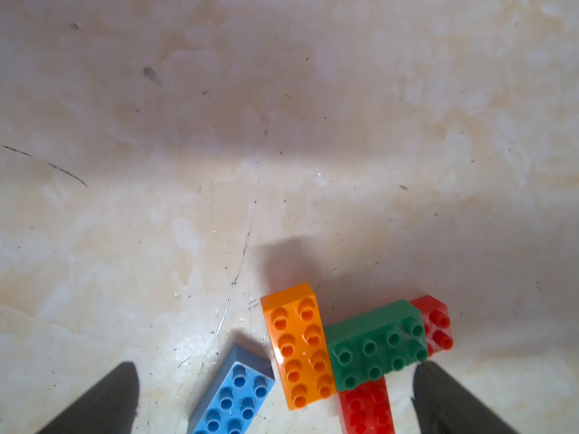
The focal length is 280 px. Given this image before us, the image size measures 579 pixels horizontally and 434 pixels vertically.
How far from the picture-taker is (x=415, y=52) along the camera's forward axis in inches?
7.96

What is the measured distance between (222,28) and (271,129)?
6.4cm

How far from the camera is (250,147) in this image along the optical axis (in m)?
0.18

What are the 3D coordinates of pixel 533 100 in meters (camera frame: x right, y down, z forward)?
(0.187, -0.084, 0.229)

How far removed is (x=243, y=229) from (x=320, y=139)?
77 millimetres

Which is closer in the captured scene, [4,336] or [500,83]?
[4,336]

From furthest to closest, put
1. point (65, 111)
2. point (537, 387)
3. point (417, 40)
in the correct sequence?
1. point (537, 387)
2. point (417, 40)
3. point (65, 111)

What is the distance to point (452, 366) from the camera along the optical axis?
0.24 meters

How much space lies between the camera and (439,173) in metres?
0.22

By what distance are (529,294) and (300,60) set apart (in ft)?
0.85

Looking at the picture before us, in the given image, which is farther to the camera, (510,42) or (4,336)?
(510,42)

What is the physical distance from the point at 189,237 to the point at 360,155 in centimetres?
12.8

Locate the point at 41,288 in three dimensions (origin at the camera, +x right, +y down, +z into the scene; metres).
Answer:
(-0.153, 0.041, 0.166)

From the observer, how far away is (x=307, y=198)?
197mm

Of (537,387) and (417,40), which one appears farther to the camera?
(537,387)

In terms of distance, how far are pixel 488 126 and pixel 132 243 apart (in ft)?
0.87

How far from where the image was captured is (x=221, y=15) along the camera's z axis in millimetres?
171

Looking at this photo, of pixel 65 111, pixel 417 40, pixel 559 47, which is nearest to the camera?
pixel 65 111

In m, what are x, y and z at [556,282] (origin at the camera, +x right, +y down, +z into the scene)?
(0.230, 0.053, 0.258)

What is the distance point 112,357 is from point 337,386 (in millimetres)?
147

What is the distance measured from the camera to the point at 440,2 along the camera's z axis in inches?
7.95

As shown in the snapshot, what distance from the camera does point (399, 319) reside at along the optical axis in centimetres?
18.2

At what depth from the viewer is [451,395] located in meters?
0.08
